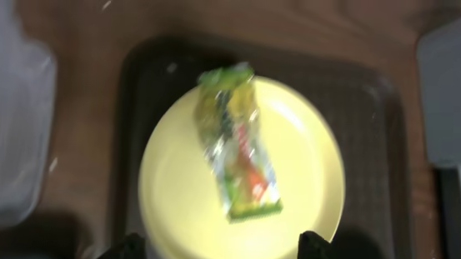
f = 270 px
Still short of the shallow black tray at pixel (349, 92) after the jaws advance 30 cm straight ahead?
No.
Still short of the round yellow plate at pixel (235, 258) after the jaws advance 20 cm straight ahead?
No.
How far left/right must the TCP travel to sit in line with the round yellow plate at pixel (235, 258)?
1.4 cm right or so.
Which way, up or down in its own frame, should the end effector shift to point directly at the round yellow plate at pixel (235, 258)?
Shift down.
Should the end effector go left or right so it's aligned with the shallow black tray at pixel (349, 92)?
The shallow black tray at pixel (349, 92)? right.
